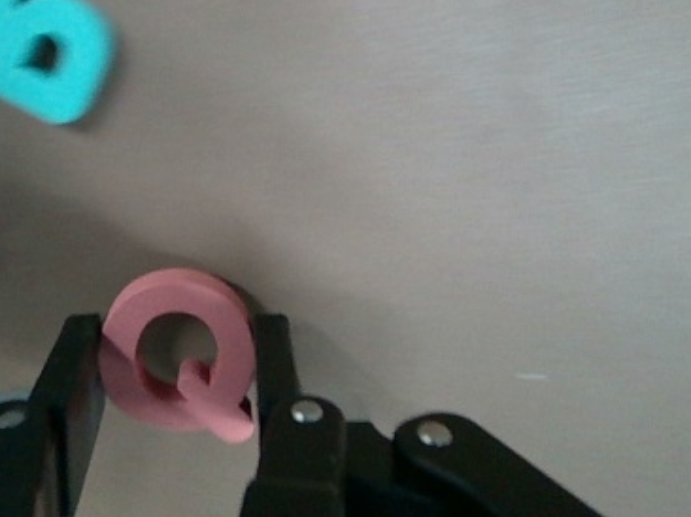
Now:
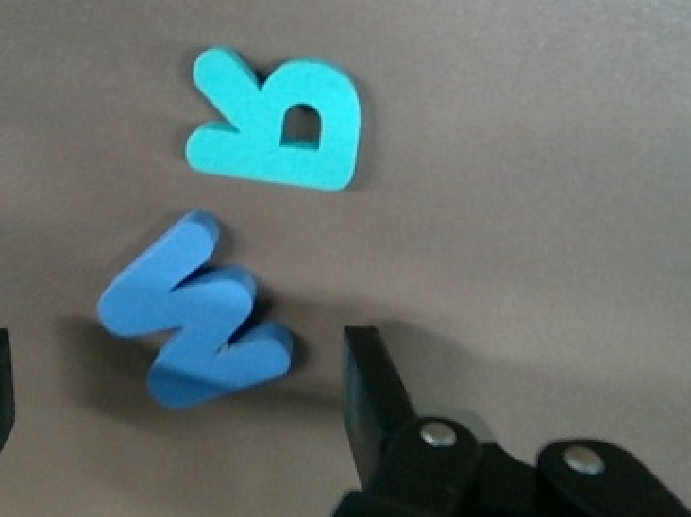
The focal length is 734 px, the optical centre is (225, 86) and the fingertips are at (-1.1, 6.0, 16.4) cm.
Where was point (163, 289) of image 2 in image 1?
out of view
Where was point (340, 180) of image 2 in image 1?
[64, 114]
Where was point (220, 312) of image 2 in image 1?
out of view
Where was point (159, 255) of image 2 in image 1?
out of view
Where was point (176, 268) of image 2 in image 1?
out of view
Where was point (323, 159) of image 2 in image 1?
[55, 91]
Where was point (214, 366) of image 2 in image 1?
out of view
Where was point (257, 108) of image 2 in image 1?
[10, 25]
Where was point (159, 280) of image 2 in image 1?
out of view
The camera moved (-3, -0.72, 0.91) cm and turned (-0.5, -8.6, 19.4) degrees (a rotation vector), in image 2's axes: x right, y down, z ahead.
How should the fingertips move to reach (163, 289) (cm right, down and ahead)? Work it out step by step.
In image 1: out of view, so can't triangulate
Depth ≈ 15.4 cm
Right of the camera = (x - centre x) * depth / focal length = (163 - 225) * 15.4 / 734 = -1.3 cm
Down from the camera = (y - centre y) * depth / focal length = (289 - 86) * 15.4 / 734 = 4.3 cm
From the fingertips = (right, down, depth) - fingertips = (-1.3, 4.3, 15.4) - (-1.1, 6.0, 16.4) = (-0.2, -1.7, -1.0) cm
Between the fingers? maybe
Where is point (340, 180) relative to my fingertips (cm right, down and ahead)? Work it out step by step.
In image 1: (64, 114)
Lens distortion: small
With the camera's turn undone = (64, 114) rotated by (0.5, 8.6, -19.4) degrees = (191, 140)
Disparity in x = 191 - 340 = -149 px
Pixels from centre = 191 - 225 = -34 px
Depth = (focal length * move right - pixels from centre * move ahead) / disparity = (734 * (-3) - (-34) * 0.91) / (-149) = (-2202 - (-30.94)) / (-149) = -2171.06 / (-149) = 14.6 cm
Right of the camera = (x - centre x) * depth / focal length = (340 - 225) * 14.6 / 734 = 2.3 cm
Down from the camera = (y - centre y) * depth / focal length = (180 - 86) * 14.6 / 734 = 1.9 cm
From the fingertips = (right, down, depth) - fingertips = (2.3, 1.9, 14.6) - (-1.1, 6.0, 16.4) = (3.4, -4.1, -1.8) cm
Between the fingers? no
